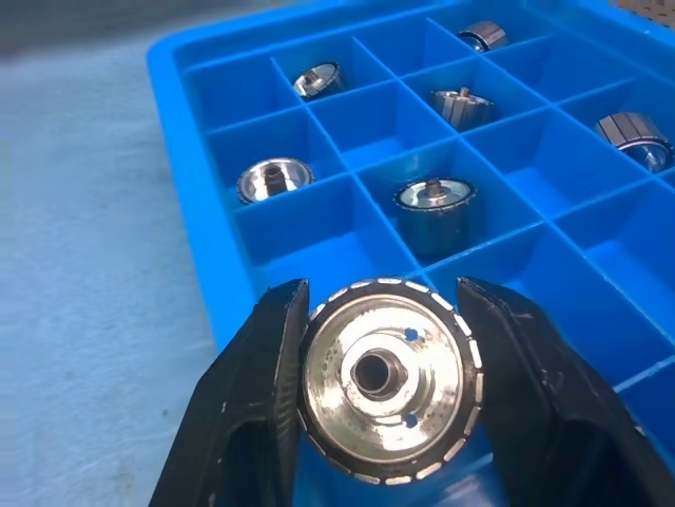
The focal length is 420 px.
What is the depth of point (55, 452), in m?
0.147
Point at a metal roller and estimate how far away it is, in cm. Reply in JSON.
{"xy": [390, 400], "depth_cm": 8.5}
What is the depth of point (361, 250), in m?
0.187
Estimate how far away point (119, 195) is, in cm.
23.2
